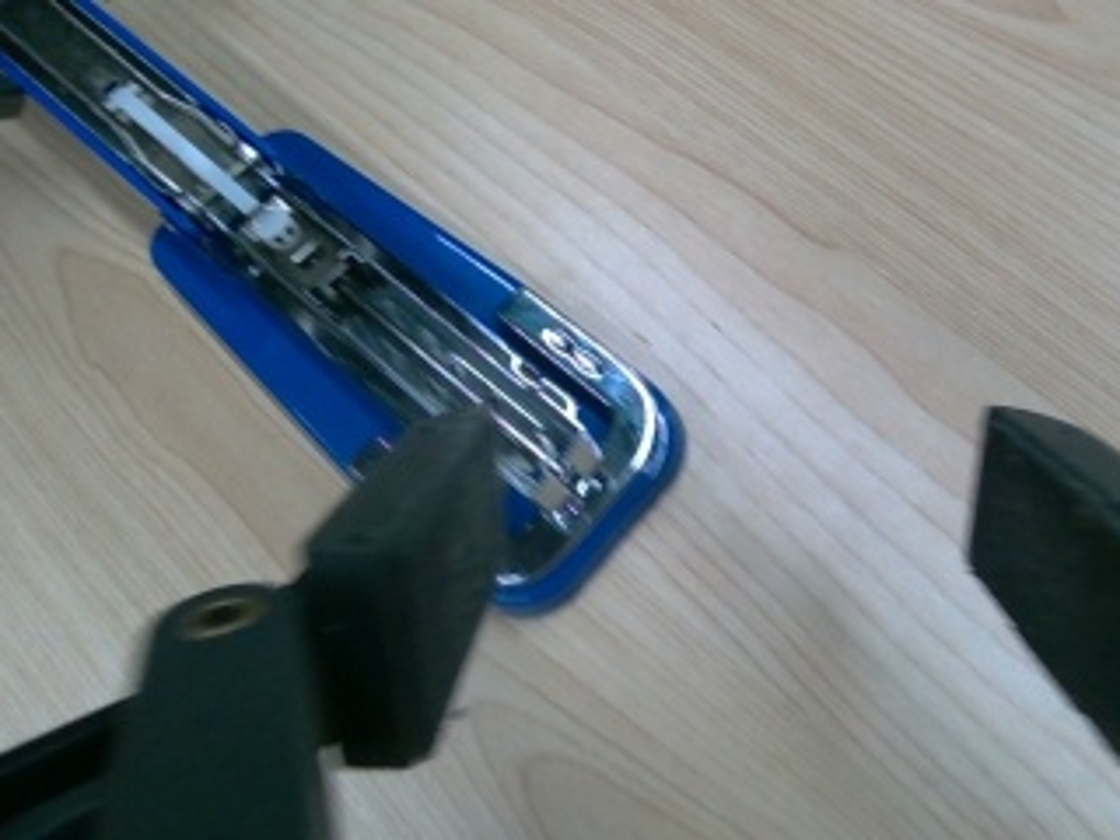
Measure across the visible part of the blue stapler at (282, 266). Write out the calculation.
True size ≈ 4.9 cm
Opposite edges: (222, 337), (361, 175)
Size in the image = √((361 − 222)² + (337 − 175)²) = 213 px
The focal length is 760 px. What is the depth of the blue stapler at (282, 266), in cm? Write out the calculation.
Distance = focal length × true size / size in the image = 760 × 4.9 / 213 = 17.5 cm
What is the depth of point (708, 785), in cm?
14.7
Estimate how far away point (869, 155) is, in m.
0.19
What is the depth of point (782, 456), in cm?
16.7
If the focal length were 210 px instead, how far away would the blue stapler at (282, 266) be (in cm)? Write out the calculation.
Distance = focal length × true size / size in the image = 210 × 4.9 / 213 = 4.8 cm
